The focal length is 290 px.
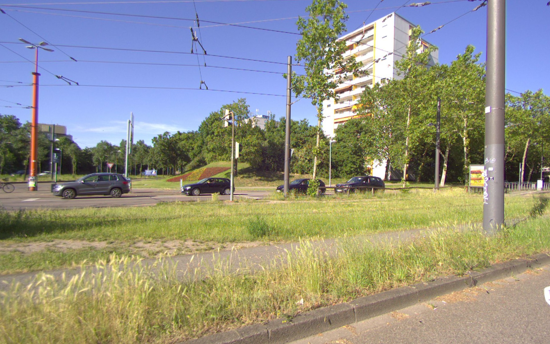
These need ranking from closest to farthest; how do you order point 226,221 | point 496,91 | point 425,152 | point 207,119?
point 496,91, point 226,221, point 207,119, point 425,152

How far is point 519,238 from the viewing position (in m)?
5.66

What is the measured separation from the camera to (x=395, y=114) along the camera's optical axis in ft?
165

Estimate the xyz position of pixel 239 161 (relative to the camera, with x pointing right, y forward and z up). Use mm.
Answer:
(-6175, 50936, 1750)

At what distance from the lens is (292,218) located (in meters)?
7.70

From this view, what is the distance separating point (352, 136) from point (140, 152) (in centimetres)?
5609

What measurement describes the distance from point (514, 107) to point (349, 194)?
107 feet

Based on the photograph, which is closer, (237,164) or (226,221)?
(226,221)

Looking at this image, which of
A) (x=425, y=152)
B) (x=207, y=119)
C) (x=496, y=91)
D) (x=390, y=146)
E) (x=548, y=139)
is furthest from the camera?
(x=425, y=152)

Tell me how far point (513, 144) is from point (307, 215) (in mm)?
68653

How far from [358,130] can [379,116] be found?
22.7 feet

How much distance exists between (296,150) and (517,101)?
2999 cm

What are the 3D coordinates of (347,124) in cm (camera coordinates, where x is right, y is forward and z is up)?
(1352, 5437, 842)

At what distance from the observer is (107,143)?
2389 inches

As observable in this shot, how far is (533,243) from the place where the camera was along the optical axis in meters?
5.60

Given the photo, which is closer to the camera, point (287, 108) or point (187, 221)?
point (187, 221)

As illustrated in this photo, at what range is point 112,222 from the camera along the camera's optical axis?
7580 millimetres

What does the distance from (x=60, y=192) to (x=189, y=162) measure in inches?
1818

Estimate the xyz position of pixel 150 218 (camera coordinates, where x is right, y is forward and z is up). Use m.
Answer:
(-3.26, 7.68, -1.18)

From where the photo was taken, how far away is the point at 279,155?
48388mm

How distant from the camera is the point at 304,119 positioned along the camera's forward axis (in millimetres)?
57479

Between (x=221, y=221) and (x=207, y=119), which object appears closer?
(x=221, y=221)

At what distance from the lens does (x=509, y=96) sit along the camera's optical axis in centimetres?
3556
